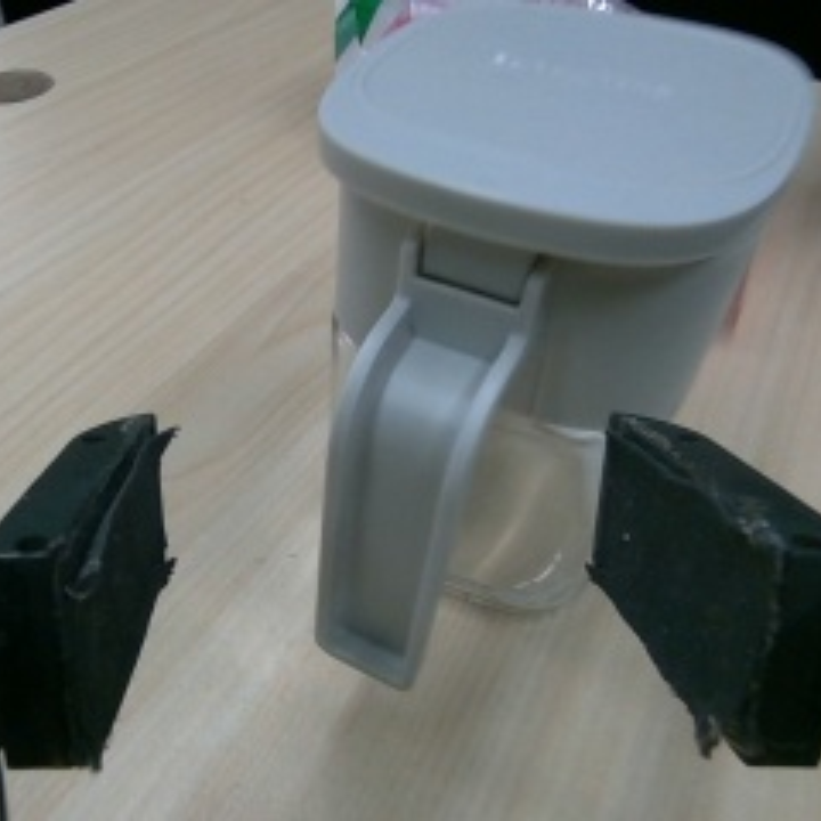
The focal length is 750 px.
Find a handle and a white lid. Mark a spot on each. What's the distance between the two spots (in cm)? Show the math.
Handle: at (446, 347), depth ≈ 11.6 cm
White lid: at (579, 135), depth ≈ 11.5 cm
Gap across the image ≈ 3.9 cm
Depth gap = 11.6 - 11.5 = 0.1 cm
Distance = √(gap across the image² + depth gap²) = √(3.9² + 0.1²) = 3.9 cm
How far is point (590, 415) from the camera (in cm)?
13.1
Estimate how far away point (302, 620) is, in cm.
18.1
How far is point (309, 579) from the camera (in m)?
0.189
